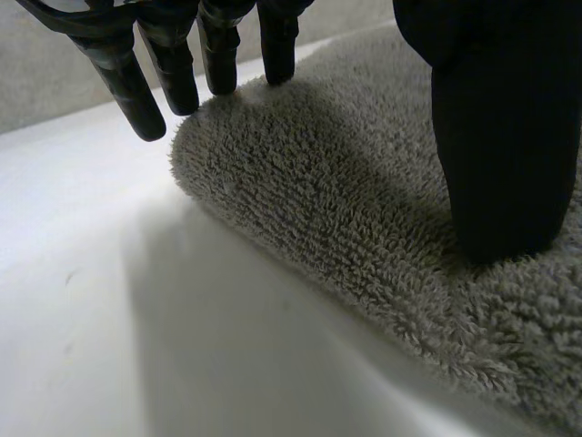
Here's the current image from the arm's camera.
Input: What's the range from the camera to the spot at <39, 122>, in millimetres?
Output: 559 millimetres
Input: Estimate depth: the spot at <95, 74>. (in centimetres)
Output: 57.2 centimetres
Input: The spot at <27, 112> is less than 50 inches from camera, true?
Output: yes
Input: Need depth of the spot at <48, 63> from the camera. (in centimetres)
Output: 53.9 centimetres
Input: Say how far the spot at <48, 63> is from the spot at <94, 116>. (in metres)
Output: 0.106 metres
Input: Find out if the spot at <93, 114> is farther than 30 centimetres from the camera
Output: yes
